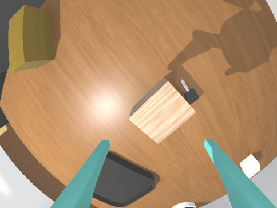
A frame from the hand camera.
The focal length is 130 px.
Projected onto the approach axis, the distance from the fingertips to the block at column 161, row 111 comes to 7 cm.
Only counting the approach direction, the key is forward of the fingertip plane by 12 cm.
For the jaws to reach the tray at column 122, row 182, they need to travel 8 cm left, 22 cm down and 12 cm forward.
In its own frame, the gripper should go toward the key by 6 cm right and 1 cm up.
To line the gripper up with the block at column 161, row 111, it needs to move 1 cm right.
